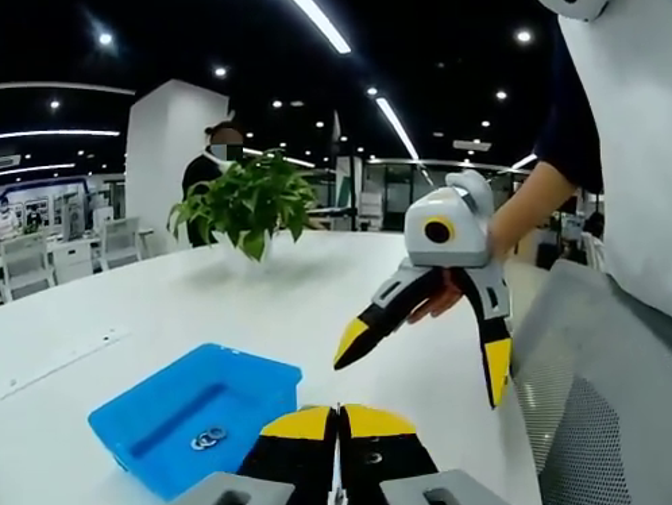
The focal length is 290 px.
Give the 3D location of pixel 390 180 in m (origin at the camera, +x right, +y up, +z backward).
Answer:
(1.106, 1.483, -5.638)

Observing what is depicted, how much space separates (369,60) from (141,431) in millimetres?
3895

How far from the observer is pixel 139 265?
90.2cm

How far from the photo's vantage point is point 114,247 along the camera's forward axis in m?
2.12

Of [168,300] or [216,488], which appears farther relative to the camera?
[168,300]

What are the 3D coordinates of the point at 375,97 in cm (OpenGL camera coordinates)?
(60.5, 239.5, -392.5)

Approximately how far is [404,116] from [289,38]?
2.74m

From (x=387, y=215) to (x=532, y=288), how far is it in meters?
3.22

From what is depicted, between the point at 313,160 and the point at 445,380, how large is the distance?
5766 mm

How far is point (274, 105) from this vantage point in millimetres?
4113

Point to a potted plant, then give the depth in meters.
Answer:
[253,201], 0.601 meters

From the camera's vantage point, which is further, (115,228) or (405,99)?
(405,99)

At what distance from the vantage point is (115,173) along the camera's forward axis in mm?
4276

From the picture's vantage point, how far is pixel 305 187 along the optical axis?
29.40 inches

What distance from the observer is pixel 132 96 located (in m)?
2.77

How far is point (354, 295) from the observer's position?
60.5 cm

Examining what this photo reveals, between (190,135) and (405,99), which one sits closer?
(190,135)

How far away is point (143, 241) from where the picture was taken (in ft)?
8.13
